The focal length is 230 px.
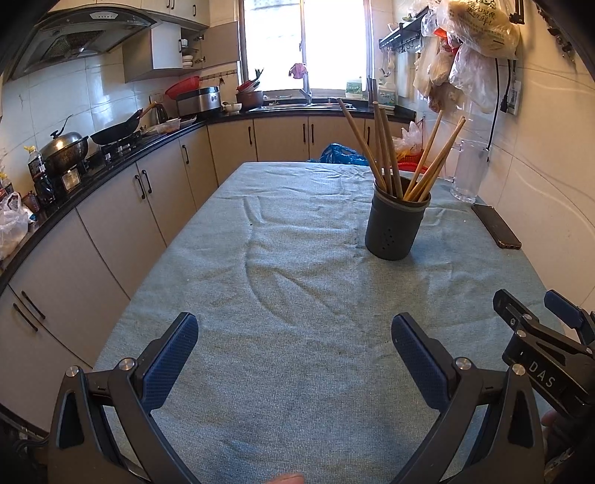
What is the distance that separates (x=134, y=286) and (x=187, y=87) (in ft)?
5.279

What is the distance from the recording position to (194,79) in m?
1.416

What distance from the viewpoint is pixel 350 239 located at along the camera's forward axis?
0.351 meters

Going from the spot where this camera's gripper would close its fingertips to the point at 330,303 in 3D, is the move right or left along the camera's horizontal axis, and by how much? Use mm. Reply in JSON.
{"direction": "right", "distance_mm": 41}

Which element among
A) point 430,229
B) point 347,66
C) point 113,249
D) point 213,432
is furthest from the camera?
point 347,66

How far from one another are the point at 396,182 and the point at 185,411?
34.1 centimetres

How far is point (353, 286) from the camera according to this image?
280mm

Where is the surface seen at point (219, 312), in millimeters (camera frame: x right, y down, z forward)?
(-89, 75, 252)

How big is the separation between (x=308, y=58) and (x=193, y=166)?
1.359 metres

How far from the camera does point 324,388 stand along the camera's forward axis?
0.183m

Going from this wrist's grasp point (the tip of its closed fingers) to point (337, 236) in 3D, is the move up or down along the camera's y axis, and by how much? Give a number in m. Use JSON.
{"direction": "up", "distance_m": 0.053}

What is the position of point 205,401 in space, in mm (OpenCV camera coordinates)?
(-85, 145, 169)

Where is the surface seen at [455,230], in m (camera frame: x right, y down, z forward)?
(0.313, -0.035, 0.368)

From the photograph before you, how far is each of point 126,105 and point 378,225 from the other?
1.830 m

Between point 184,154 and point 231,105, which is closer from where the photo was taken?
point 184,154

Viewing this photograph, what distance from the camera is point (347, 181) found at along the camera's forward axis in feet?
1.710

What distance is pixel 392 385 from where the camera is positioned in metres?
0.177

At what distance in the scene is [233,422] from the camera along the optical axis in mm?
155

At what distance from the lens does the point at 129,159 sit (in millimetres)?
774

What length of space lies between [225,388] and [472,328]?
0.965 ft

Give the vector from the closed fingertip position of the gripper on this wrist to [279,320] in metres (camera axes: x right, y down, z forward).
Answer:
(-0.017, 0.045, 0.115)

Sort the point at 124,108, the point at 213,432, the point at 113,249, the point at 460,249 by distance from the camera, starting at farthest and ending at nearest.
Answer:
the point at 124,108
the point at 113,249
the point at 460,249
the point at 213,432

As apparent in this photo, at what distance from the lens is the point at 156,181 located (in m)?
0.982

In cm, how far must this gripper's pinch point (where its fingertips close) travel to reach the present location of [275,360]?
11.0

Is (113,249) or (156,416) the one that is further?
(113,249)

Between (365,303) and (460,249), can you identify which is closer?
(365,303)

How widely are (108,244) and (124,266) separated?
14.1 cm
